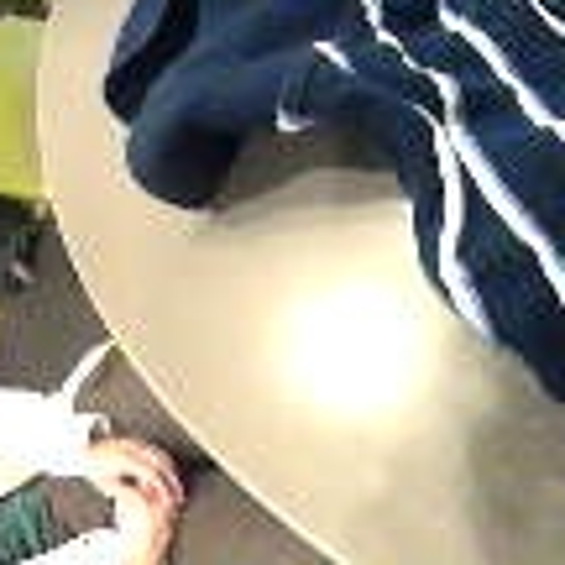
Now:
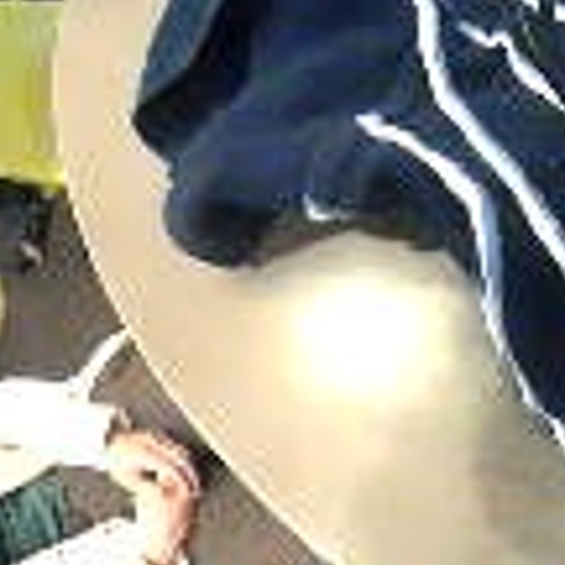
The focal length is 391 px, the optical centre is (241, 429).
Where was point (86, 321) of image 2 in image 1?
[72, 335]
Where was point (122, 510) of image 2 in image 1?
[105, 519]
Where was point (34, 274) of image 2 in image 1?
[23, 295]
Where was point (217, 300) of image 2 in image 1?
[176, 253]
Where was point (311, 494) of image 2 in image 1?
[277, 455]
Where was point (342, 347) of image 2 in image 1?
[303, 291]
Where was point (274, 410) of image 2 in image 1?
[237, 367]
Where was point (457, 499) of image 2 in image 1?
[436, 444]
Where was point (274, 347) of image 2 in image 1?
[235, 301]
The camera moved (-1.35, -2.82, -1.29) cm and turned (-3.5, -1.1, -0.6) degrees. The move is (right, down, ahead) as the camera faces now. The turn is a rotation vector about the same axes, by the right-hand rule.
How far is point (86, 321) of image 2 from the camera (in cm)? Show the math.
Match in image 1: (72, 335)
Lens distortion: too large to triangulate
Estimated depth ~ 162.3 cm
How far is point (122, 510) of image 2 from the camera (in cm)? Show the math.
Match in image 1: (105, 519)
Lens distortion: too large to triangulate
Estimated depth ~ 57.0 cm
